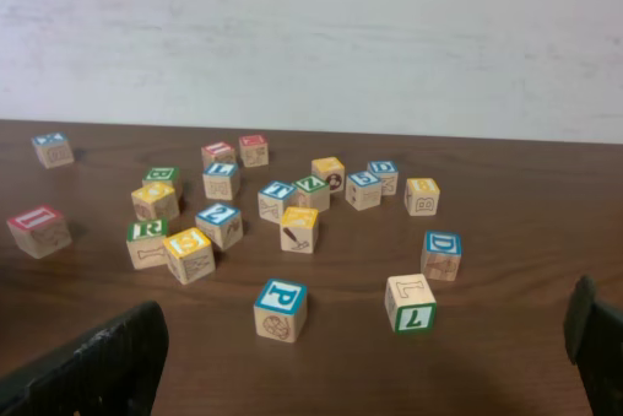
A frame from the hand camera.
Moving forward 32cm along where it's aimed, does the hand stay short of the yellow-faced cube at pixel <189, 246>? no
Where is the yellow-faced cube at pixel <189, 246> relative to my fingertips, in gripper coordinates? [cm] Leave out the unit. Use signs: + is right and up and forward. (-14.2, -10.1, 20.1)
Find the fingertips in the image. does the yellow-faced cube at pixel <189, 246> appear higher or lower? higher
